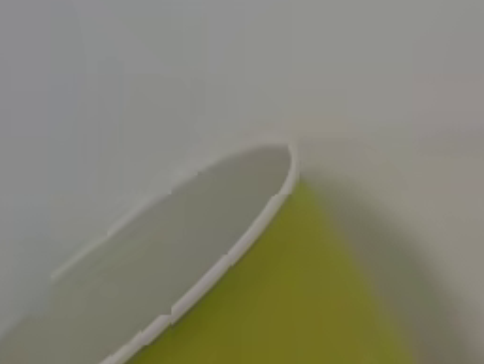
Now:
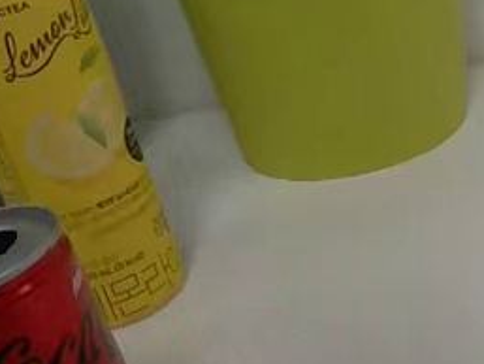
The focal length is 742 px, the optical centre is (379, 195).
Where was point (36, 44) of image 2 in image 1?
out of view
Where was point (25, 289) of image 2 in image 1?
out of view
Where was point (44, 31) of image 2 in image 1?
out of view
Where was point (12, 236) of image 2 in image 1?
out of view
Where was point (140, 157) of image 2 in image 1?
out of view
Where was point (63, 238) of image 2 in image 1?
out of view
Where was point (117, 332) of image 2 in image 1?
out of view
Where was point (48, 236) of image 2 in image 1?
out of view
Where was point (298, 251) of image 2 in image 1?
out of view
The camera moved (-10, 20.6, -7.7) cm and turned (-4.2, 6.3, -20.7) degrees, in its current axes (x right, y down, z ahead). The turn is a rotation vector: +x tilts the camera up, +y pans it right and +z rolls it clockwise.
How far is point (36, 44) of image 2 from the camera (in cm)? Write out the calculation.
In image 1: out of view, so can't triangulate
Depth by eye ≈ 28.8 cm
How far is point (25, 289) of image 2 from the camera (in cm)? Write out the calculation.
In image 1: out of view, so can't triangulate
Depth by eye ≈ 19.1 cm
